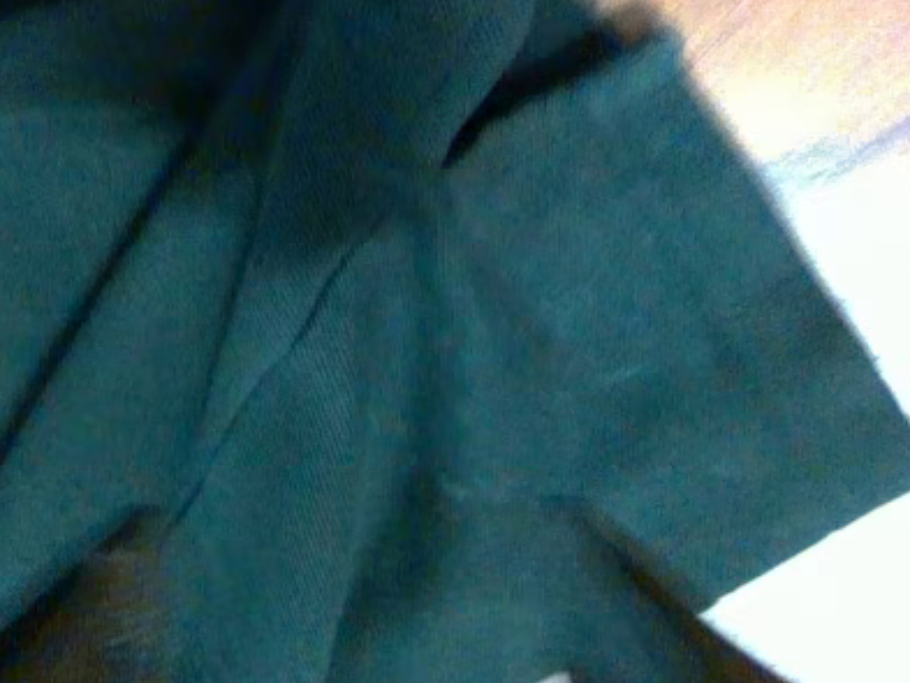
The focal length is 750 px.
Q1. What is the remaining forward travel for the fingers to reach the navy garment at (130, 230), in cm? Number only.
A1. 7.1

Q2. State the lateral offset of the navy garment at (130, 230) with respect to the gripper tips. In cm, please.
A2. left by 4.4

